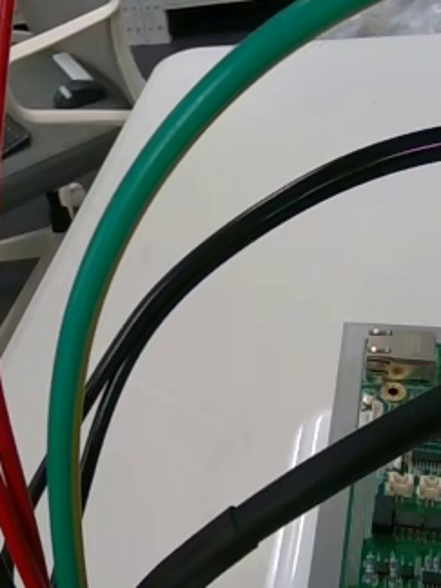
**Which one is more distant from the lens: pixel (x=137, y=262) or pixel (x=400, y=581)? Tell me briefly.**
Pixel (x=137, y=262).

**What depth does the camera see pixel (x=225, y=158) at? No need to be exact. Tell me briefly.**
Somewhere near 28 inches.

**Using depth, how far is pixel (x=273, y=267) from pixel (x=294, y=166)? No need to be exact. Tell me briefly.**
Around 6 inches, point to point.

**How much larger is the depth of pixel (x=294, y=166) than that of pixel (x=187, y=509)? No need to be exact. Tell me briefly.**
10 inches.

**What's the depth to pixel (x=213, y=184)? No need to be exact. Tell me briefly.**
Looks like 27 inches.

